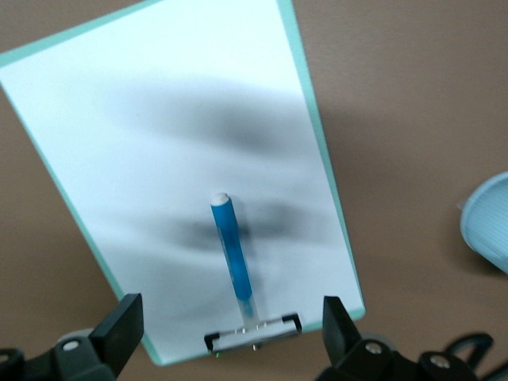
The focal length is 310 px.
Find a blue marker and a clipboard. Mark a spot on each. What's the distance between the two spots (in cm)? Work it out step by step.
Blue marker: pixel (223, 210), depth ≈ 24.8 cm
Clipboard: pixel (157, 106), depth ≈ 23.5 cm
Difference across the image ≈ 9.4 cm
Depth difference = 24.8 - 23.5 = 1.3 cm
Straight-line distance = √(difference across the image² + depth difference²) = √(9.4² + 1.3²) = 9.5 cm
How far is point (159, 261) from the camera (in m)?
0.278
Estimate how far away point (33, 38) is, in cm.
22.1
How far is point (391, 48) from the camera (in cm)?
22.3
